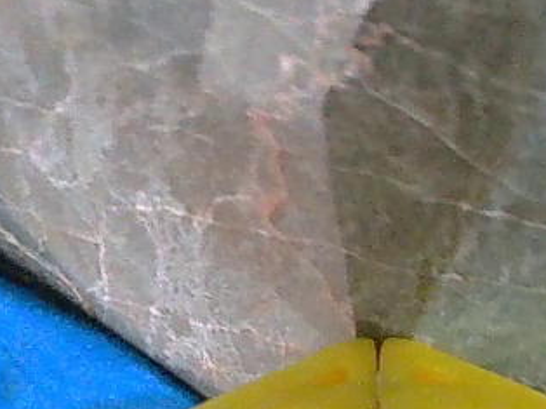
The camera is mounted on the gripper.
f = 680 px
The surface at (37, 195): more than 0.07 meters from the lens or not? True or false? true
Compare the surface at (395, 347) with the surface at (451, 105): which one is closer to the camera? the surface at (451, 105)
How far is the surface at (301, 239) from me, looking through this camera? 0.083 meters
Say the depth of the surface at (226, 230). 0.087 meters
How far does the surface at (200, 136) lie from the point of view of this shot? 0.076 meters
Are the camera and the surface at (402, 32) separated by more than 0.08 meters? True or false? false
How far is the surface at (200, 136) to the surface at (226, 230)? 0.015 meters
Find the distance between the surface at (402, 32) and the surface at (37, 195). 0.062 meters
